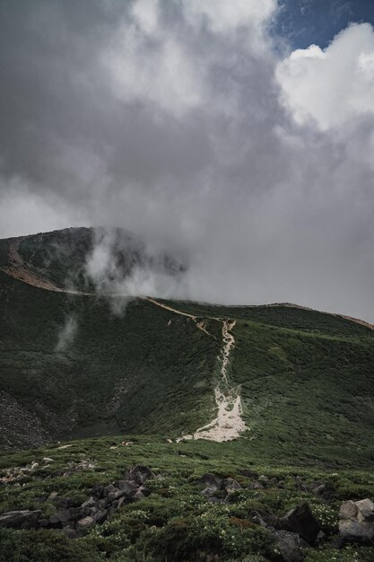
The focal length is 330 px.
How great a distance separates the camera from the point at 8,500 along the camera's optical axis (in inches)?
733

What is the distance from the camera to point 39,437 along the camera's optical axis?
61188 mm

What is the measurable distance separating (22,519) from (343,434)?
167 feet

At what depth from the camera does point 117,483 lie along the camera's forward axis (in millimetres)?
19922

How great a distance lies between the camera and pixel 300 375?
78500mm

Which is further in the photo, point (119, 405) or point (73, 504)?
point (119, 405)

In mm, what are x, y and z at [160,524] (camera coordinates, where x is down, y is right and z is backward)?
(10525, -1124, -14461)

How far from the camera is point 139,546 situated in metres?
12.5

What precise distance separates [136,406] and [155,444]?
35.5m

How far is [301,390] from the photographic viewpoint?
2721 inches

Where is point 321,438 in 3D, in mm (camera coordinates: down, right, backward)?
(22729, 19427, -48312)

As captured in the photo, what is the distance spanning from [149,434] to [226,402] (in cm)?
1407

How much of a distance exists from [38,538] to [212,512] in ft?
23.5

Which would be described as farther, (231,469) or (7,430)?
(7,430)

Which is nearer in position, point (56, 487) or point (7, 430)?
point (56, 487)

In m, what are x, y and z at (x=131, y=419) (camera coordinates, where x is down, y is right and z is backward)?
(28.37, -11.38, -68.50)

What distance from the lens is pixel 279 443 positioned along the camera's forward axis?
1735 inches

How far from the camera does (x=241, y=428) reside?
1895 inches

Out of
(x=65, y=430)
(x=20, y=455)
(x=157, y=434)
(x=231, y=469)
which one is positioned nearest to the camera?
(x=231, y=469)

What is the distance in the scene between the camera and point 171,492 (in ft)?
61.1

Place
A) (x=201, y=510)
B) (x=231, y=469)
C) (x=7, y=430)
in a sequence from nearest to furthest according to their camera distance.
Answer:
(x=201, y=510) → (x=231, y=469) → (x=7, y=430)

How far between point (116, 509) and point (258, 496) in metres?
7.12

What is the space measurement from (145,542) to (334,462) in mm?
35293
